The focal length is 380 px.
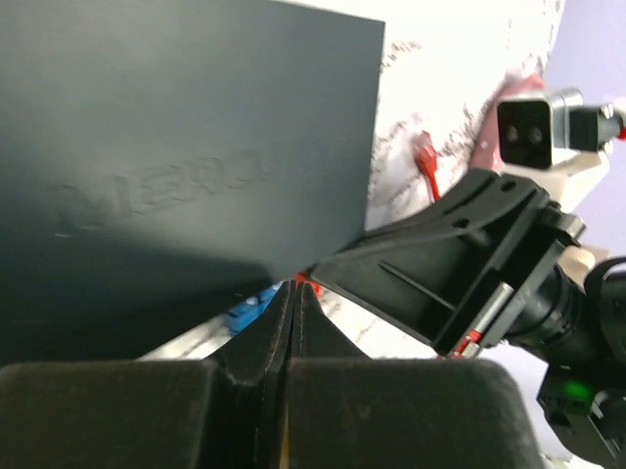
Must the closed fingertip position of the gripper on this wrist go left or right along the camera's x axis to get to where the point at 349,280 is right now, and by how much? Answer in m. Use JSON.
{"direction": "right", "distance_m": 0.023}

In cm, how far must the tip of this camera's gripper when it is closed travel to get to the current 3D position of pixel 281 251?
1.6

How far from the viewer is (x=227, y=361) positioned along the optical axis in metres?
0.073

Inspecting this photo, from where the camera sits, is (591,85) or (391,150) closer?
(391,150)

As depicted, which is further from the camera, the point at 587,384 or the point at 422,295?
the point at 587,384

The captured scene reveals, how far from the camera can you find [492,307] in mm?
191

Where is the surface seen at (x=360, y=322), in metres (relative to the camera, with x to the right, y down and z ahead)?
(0.034, 0.063, 0.290)

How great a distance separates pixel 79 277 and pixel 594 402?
283mm

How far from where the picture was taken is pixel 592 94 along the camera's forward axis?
0.518m

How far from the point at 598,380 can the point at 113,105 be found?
29.5 cm

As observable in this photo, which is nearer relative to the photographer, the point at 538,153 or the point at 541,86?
the point at 538,153

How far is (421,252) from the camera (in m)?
0.198

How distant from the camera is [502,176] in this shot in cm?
20.7

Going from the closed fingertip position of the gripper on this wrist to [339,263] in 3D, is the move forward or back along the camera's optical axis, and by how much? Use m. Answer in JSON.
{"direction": "forward", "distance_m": 0.039}

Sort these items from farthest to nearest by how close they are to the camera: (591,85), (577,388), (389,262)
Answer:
(591,85)
(577,388)
(389,262)

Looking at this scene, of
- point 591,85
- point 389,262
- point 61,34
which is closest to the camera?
point 61,34

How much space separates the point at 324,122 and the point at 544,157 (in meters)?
0.146

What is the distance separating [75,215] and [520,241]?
196 millimetres

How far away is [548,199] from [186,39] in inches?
7.23

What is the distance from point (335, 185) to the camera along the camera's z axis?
0.165m

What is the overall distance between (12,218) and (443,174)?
31.0cm

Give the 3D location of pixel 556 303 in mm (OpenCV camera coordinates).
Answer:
(136, 36, 215)

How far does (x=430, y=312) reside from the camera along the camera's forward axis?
20.6 centimetres

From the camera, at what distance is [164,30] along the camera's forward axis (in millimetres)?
89

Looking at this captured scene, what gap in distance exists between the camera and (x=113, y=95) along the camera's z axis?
0.084 meters

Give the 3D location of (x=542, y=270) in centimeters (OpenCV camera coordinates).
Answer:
(11.3, 1.5, 19.0)

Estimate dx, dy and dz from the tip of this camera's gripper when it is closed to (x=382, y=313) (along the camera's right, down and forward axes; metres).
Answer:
(0.041, 0.019, 0.048)
